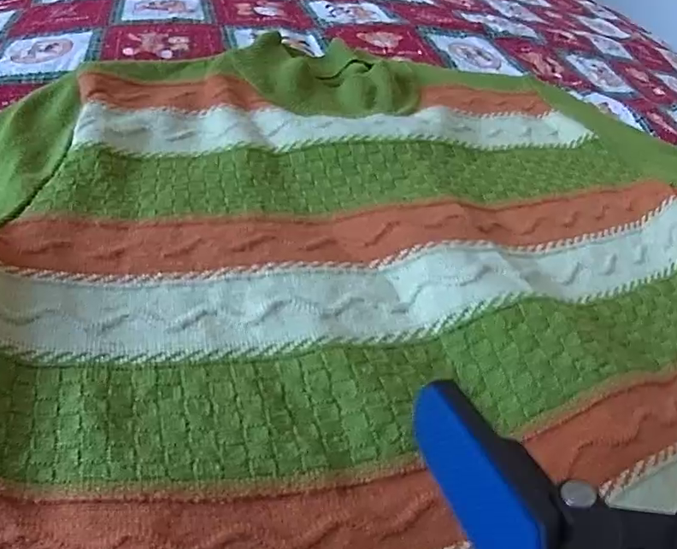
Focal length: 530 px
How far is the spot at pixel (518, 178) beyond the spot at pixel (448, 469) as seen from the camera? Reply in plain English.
The difference in camera distance, the spot at pixel (518, 178) minus the spot at pixel (448, 469), is 186 mm.
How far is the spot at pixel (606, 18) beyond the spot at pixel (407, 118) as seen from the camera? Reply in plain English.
The difference in camera distance, the spot at pixel (606, 18) minus the spot at pixel (407, 118), is 420 mm.
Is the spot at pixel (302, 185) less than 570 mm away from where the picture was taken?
yes
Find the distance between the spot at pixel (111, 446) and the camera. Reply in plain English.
The camera depth at the spot at pixel (111, 446) is 146 mm.
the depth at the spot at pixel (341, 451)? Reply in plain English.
In this image, the depth of the spot at pixel (341, 451) is roughly 164 mm.
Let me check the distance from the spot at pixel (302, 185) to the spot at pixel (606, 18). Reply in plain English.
The spot at pixel (302, 185) and the spot at pixel (606, 18) sit about 773 mm from each other.
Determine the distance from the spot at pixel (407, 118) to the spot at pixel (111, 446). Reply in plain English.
Measured point to point, the spot at pixel (407, 118) and the spot at pixel (111, 446) are 245 mm apart.
